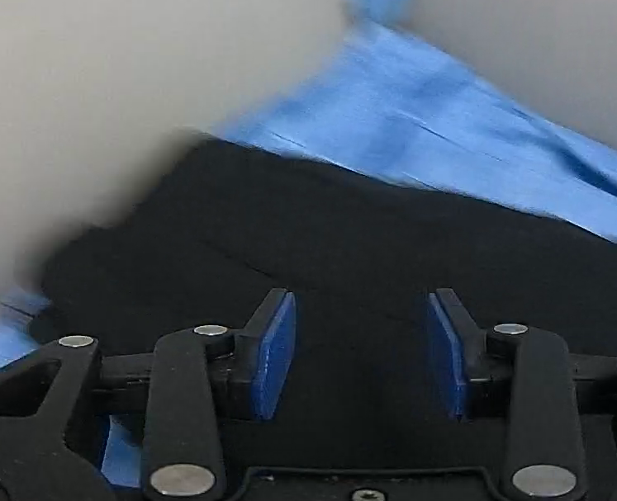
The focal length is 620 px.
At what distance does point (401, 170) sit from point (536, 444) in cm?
33.9

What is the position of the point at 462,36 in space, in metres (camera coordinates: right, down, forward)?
(0.128, -0.179, 0.489)

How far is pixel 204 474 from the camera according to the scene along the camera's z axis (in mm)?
67

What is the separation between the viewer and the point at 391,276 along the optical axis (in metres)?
0.29

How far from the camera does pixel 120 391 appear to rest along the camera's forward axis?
9.5 cm

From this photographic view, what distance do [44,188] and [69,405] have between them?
230 millimetres

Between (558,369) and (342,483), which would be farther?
(558,369)

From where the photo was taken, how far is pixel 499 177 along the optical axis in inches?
16.49

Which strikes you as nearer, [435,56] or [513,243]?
[513,243]

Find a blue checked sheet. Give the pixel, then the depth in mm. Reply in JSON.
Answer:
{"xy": [453, 120], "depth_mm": 463}

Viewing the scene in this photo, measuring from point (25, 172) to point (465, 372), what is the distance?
24.5cm

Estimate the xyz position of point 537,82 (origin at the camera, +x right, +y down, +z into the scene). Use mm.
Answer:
(185, -134, 465)

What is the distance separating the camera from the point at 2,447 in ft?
0.22

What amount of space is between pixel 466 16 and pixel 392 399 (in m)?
0.37

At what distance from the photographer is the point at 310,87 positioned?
42.4cm

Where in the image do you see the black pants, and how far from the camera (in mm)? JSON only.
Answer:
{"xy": [536, 294], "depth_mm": 287}

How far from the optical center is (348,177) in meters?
0.34

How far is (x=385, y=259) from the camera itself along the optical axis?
29.8 centimetres

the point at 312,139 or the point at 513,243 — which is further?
the point at 312,139
